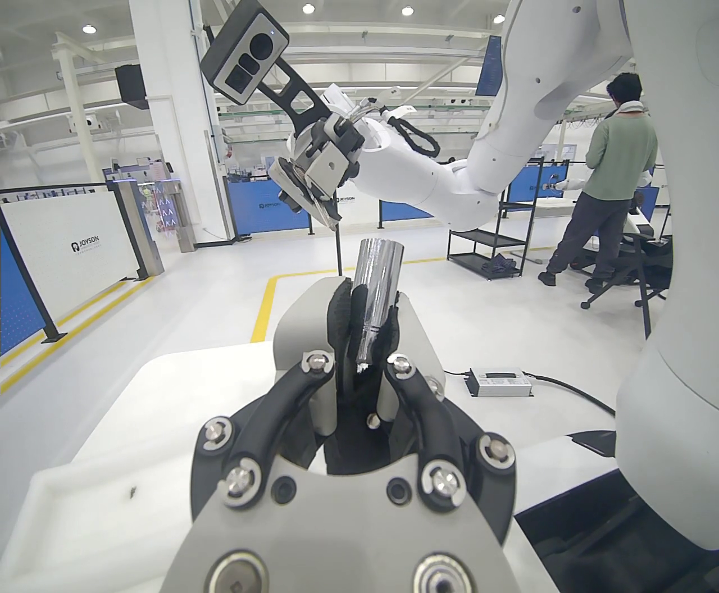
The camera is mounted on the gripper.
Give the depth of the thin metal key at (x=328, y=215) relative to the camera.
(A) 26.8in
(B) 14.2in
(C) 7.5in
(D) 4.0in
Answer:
C
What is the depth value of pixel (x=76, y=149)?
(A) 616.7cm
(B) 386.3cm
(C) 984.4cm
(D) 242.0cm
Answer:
B
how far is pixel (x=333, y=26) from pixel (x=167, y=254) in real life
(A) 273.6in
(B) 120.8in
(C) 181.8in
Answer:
C
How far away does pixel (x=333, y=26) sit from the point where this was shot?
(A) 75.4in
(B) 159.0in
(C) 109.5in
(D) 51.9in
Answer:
B
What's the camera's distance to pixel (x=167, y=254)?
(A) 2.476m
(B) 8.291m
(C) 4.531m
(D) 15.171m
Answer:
C
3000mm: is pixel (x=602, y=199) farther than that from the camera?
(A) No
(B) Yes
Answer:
A
